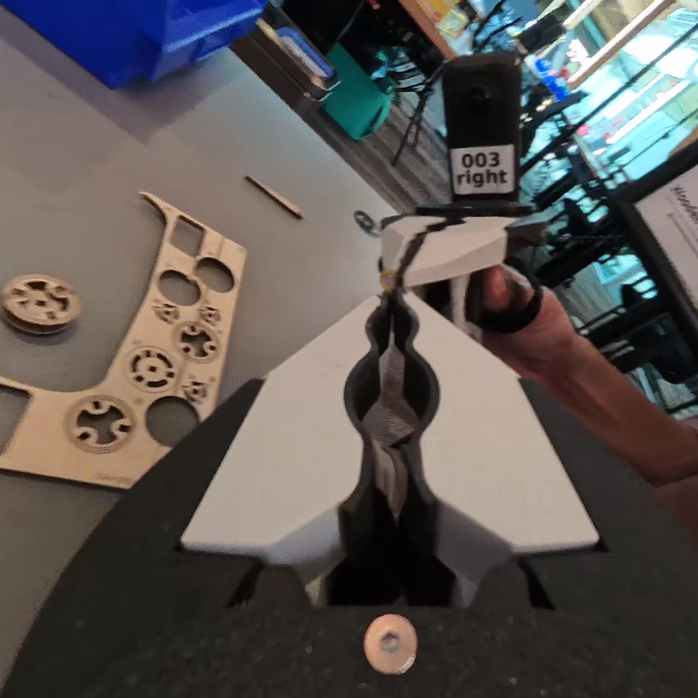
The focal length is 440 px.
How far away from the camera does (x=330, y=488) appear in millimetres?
73

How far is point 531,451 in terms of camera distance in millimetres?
76

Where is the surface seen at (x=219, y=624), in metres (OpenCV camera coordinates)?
(-0.015, 0.032, 0.054)

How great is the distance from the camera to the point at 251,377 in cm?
25.5

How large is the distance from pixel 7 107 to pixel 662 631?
0.333 metres

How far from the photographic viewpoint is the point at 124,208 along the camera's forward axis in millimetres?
261

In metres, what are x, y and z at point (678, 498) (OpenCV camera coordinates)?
(0.224, 0.101, 0.273)

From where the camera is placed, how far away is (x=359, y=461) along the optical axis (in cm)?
7.8

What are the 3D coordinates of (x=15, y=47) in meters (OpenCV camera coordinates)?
(-0.188, -0.174, 0.272)

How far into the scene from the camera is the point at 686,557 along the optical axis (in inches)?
2.28

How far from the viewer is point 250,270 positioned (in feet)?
0.984

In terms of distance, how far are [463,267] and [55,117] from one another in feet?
0.818

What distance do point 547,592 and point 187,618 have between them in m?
0.047

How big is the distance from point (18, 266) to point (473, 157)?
24.3cm

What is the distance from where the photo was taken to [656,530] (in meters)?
0.062

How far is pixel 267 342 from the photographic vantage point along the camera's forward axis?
27.7 centimetres
